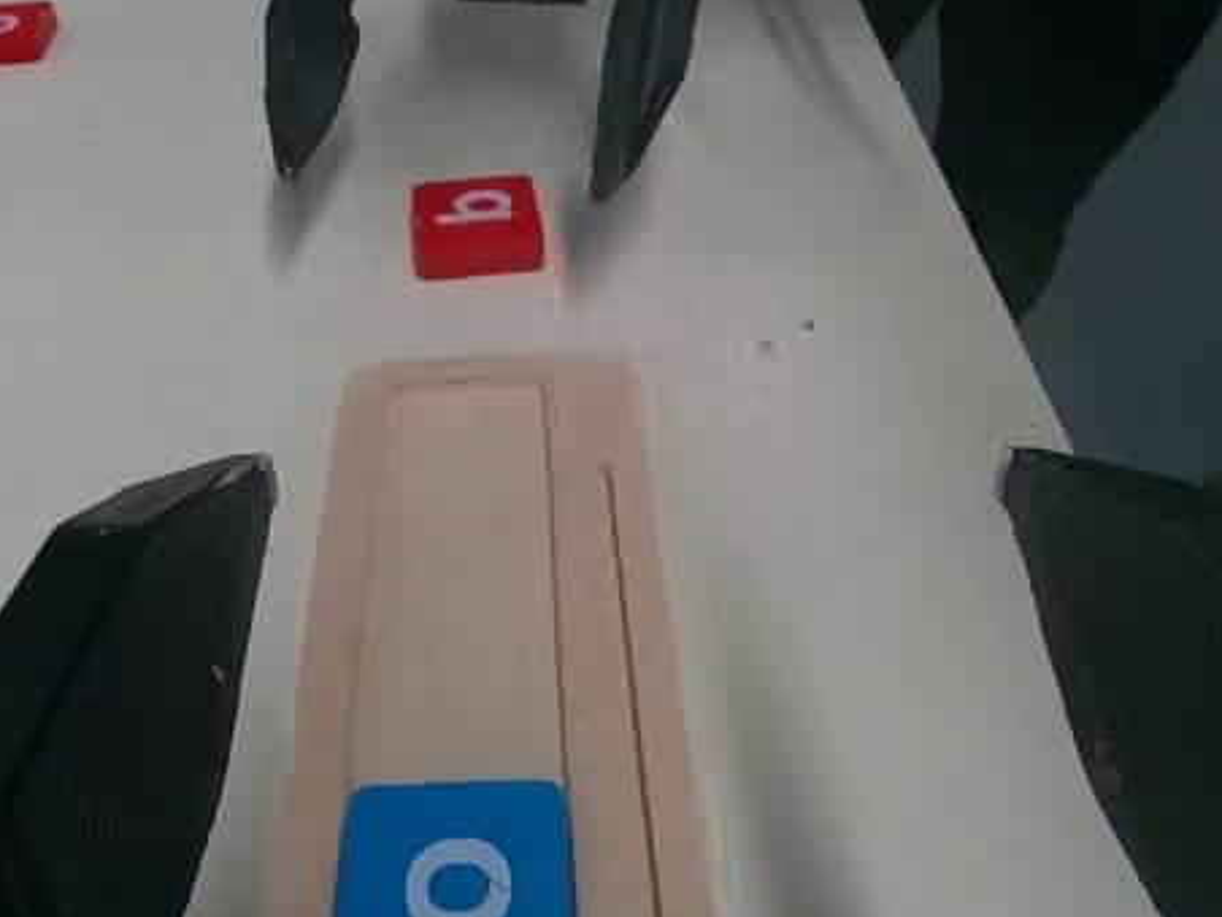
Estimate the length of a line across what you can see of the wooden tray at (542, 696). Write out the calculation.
Physical size ≈ 6.0 cm
Opposite edges: (298, 696), (679, 696)
Apparent size = 679 - 298 = 381 px
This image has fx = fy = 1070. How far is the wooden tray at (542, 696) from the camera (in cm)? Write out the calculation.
Distance from the camera = focal length * physical size / apparent size = 1070 * 6.0 / 381 = 16.9 cm
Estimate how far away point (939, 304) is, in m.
0.247
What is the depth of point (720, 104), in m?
0.316
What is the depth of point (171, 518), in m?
0.079
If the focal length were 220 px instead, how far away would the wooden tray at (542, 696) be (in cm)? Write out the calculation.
Distance from the camera = focal length * physical size / apparent size = 220 * 6.0 / 381 = 3.5 cm
